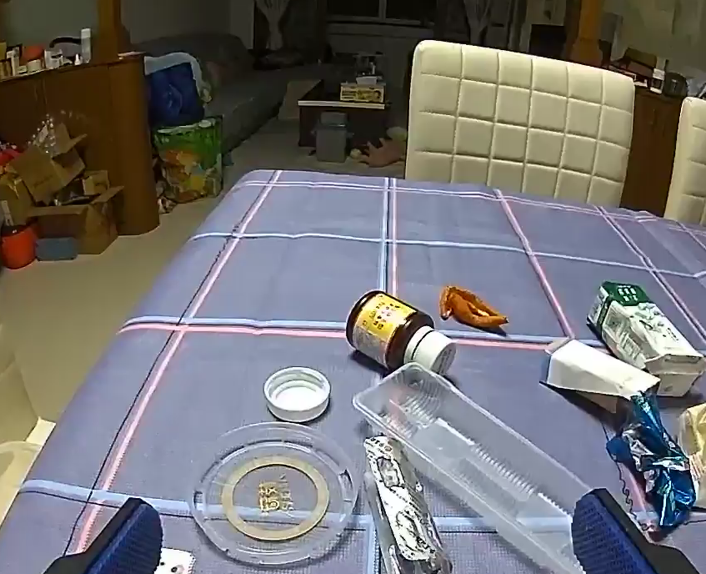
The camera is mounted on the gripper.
Hey, which is nearer the camera, the brown bottle @ (396, 333) or the plaid tablecloth @ (283, 254)?
Answer:
The brown bottle
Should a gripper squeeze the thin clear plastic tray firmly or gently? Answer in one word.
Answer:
Gently
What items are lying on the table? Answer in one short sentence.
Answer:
There is a brown bottle, a white cap, a round clear lid, a clear plastic tray, some wrappers, a dried orange peel and a green and white carton.
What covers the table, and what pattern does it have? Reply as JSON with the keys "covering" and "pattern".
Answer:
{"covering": "tablecloth", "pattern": "plaid"}
